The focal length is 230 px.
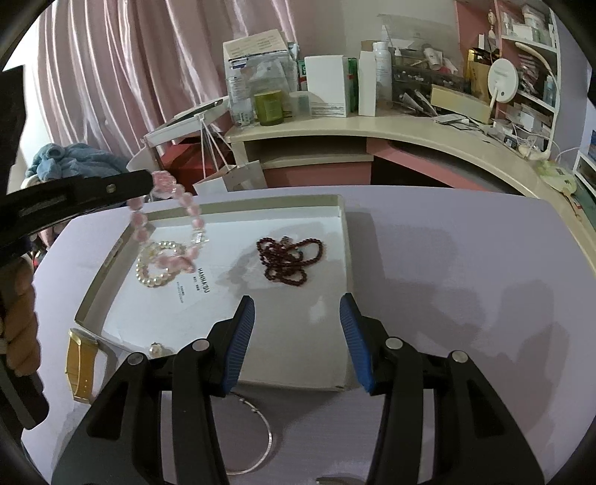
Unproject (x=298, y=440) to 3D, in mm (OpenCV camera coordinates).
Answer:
(1, 132, 111)

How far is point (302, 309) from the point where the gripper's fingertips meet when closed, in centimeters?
5.8

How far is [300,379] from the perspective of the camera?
5.66 inches

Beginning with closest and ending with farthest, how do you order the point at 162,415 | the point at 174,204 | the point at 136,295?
the point at 162,415
the point at 136,295
the point at 174,204

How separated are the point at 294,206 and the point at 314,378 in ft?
0.59

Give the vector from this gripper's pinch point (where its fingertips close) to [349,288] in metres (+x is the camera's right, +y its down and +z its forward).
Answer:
(0.040, 0.000, 0.046)

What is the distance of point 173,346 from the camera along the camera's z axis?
0.556ft

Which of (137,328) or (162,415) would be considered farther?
(137,328)

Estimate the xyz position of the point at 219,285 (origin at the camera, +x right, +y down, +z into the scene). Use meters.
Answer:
(-0.076, 0.042, 0.213)

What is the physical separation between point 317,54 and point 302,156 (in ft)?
1.65

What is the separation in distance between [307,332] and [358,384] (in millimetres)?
58

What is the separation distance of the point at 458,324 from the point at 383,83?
0.79 meters

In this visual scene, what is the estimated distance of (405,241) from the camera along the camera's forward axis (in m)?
0.22

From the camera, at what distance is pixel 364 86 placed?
51.4 cm

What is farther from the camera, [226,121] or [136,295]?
[226,121]

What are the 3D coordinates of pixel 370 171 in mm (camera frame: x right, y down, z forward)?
(215, -206, 628)

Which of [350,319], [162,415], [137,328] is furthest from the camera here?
[137,328]

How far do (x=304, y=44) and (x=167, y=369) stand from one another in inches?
37.99

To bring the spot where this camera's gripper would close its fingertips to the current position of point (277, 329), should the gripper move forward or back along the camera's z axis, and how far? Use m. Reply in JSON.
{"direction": "forward", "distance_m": 0.046}

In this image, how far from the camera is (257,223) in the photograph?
0.27 metres

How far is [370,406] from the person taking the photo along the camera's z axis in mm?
122

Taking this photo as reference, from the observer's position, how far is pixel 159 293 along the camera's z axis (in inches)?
8.40

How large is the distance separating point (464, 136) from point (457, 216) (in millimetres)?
419

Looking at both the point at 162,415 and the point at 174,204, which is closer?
the point at 162,415

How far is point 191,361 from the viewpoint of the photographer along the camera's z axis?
2.62 inches

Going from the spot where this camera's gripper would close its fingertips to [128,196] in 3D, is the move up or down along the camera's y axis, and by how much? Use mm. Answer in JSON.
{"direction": "up", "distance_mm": 67}

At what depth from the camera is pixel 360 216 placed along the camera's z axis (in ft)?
0.84
